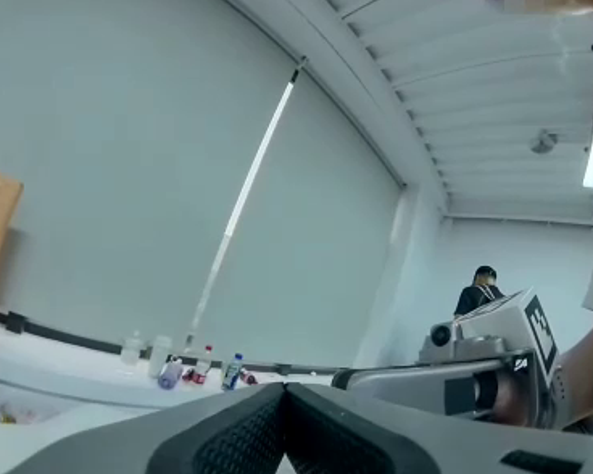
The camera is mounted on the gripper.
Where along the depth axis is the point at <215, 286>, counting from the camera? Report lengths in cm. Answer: 137.6
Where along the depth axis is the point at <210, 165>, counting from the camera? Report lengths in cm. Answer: 135.2
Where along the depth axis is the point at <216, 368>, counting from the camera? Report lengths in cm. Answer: 139.6
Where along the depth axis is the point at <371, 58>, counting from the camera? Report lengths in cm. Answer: 191.3
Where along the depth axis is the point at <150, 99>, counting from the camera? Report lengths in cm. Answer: 110.2
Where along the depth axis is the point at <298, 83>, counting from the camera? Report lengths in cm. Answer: 179.8
